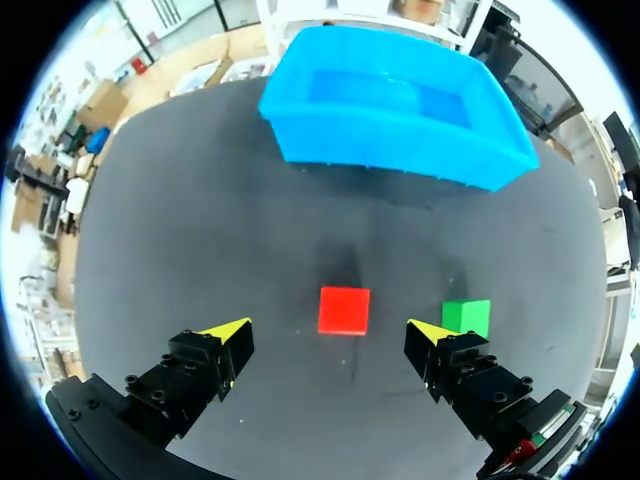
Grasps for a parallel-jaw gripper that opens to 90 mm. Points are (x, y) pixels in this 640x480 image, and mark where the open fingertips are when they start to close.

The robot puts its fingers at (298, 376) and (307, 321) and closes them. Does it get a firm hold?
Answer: No

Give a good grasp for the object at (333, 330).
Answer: [[305, 305], [377, 309]]

